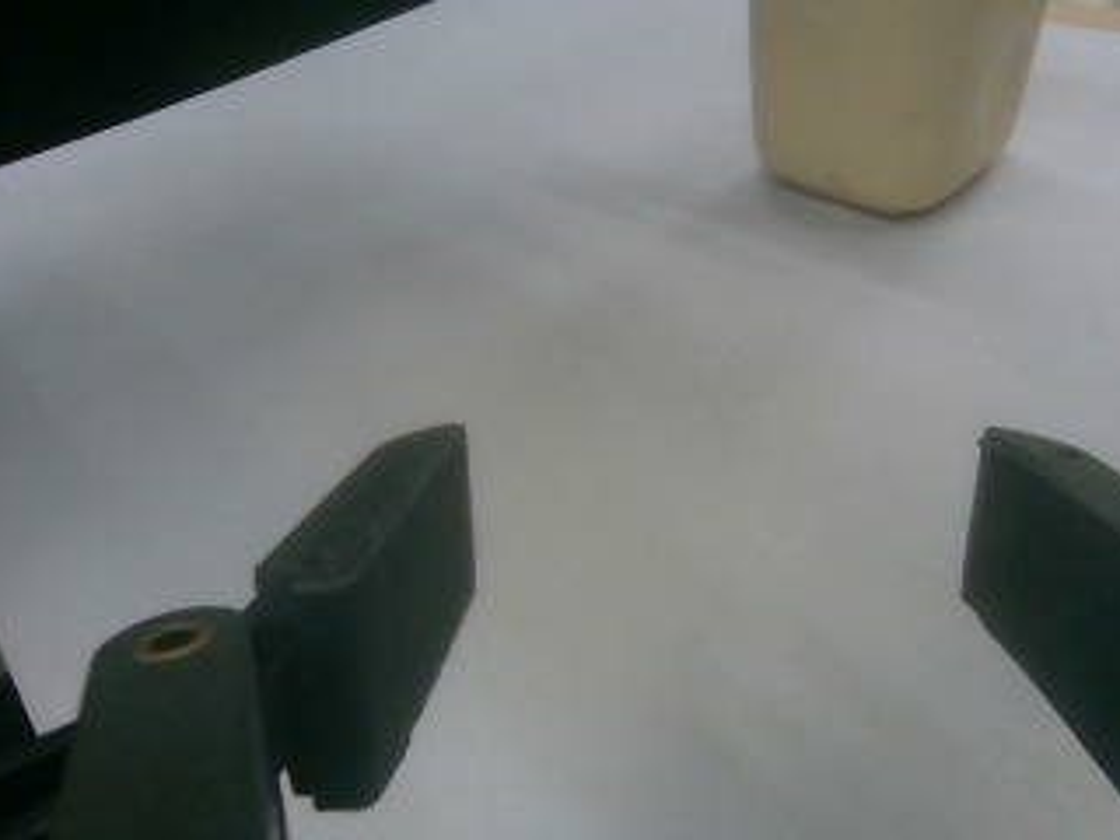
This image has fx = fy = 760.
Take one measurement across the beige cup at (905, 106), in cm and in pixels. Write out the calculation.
Real span: about 9.7 cm
Edge pixels: (754, 106), (1020, 106)
Span in pixels = 1020 - 754 = 266 px
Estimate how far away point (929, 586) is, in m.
0.176
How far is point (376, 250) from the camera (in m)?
0.309
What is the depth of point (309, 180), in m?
0.361
